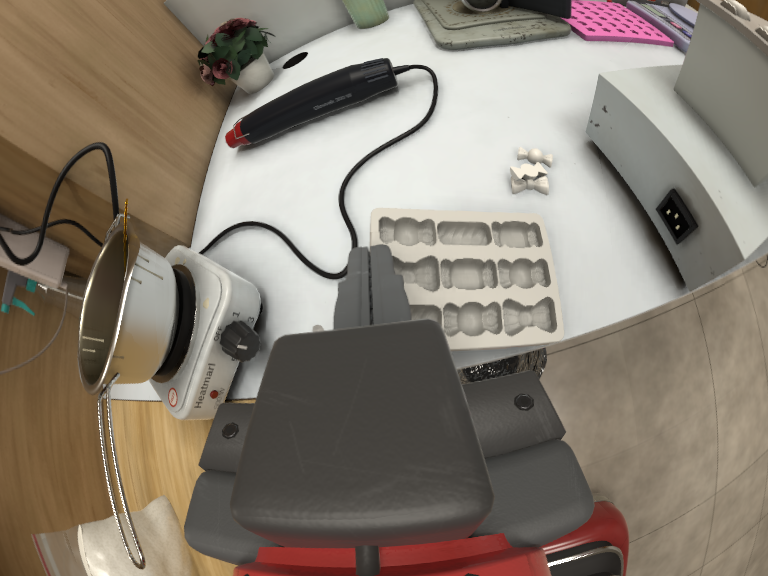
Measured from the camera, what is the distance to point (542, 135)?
210 mm

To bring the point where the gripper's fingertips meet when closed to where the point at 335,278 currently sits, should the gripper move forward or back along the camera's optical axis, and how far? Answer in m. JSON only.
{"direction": "forward", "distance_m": 0.061}

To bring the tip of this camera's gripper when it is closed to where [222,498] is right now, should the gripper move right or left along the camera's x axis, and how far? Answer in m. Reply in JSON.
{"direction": "left", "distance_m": 0.024}

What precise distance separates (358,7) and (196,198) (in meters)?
0.415

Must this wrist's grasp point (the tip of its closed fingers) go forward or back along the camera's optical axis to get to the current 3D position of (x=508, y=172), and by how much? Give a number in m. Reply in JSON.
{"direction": "forward", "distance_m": 0.043}

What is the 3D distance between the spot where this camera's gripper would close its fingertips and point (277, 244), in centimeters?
14.1

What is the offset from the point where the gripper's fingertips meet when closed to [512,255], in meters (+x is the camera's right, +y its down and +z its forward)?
(0.088, -0.004, 0.002)

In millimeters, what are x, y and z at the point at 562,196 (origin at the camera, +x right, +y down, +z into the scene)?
(139, -71, 190)

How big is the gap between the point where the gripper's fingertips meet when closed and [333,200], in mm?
119

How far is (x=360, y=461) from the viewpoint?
1.15 inches

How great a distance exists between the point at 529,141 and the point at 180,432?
18.40 inches

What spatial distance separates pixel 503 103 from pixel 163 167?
1.378ft

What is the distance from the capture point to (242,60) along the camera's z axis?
0.331 m

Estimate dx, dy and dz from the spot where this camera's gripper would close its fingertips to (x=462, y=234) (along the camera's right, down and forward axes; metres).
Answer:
(0.060, -0.019, 0.018)

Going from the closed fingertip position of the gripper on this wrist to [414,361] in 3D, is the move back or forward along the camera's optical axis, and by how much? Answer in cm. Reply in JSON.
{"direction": "back", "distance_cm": 12.5}

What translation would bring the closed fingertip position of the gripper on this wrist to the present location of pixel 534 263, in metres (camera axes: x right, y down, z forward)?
(0.104, 0.001, 0.002)

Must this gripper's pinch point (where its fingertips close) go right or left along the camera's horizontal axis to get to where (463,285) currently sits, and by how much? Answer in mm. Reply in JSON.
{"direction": "right", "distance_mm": 57}

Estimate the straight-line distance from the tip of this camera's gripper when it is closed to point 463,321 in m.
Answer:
0.067

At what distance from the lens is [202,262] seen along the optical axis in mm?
222

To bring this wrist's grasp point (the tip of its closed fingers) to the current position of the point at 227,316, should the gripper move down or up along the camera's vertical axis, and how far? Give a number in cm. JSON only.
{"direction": "down", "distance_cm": 3.9}
